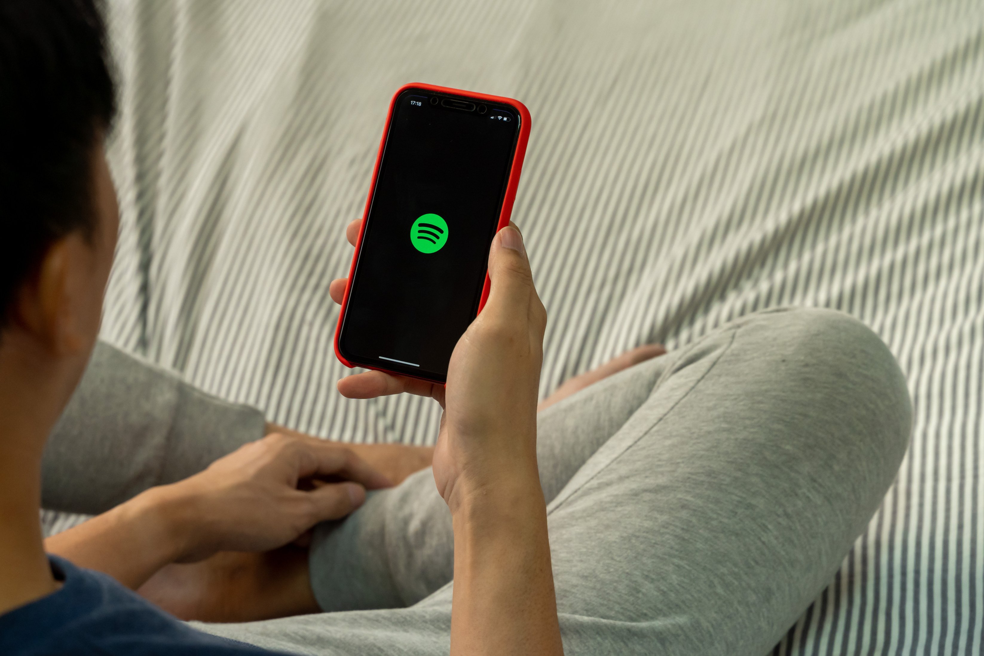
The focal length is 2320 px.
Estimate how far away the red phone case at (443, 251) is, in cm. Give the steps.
Opposite edges: (466, 91), (398, 373)
Physical size ~ 13.9 cm
Size in the image = sqrt((466 - 398)**2 + (373 - 91)**2) = 290 px
Depth = focal length * physical size / size in the image = 2320 * 13.9 / 290 = 111.2 cm
